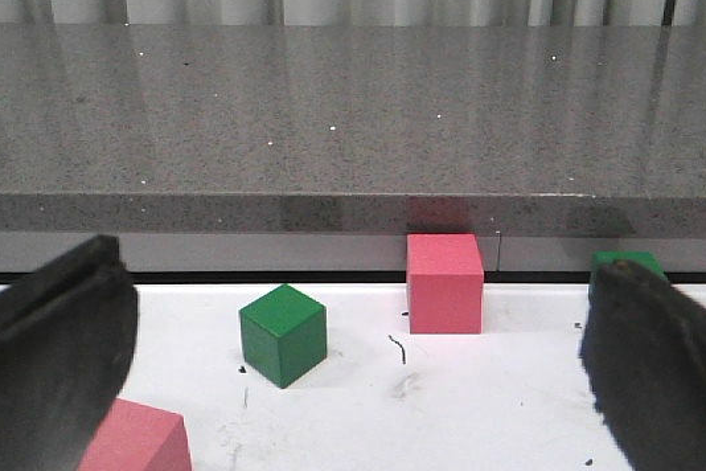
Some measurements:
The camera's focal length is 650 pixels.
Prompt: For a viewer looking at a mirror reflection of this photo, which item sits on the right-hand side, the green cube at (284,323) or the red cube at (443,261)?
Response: The green cube

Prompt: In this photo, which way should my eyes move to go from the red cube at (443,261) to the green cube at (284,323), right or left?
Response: Left

